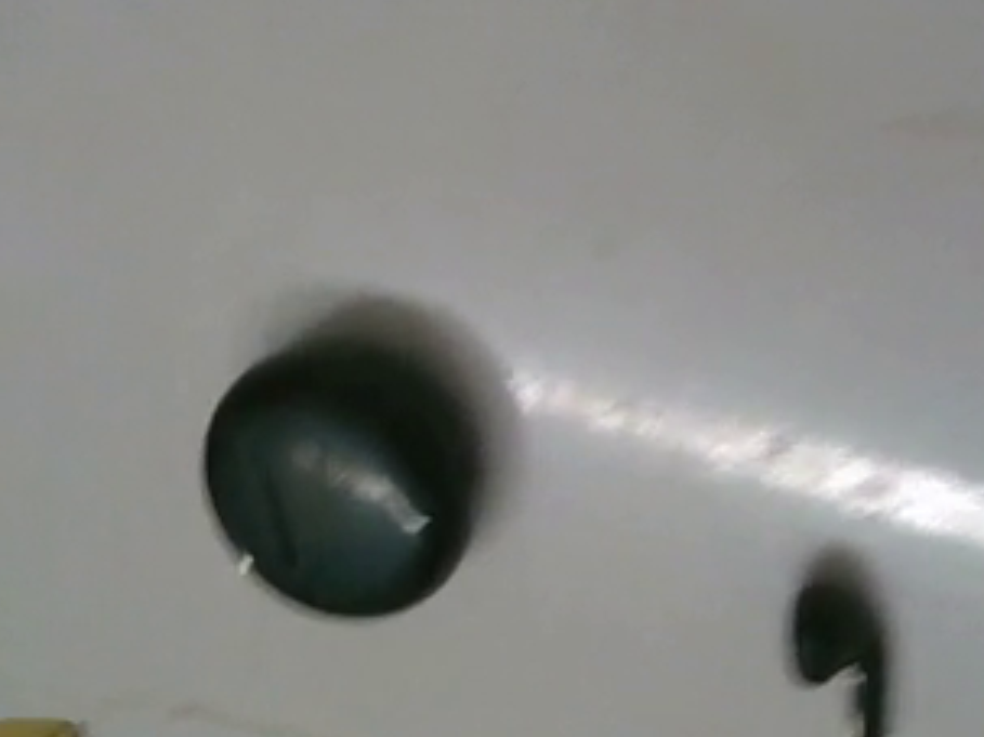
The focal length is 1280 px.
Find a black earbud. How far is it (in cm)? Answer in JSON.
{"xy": [839, 657], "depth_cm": 20.2}
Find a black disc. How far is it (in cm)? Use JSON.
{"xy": [345, 469], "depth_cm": 21.2}
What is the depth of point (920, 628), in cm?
20.4
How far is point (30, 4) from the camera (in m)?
0.223
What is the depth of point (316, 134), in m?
0.212
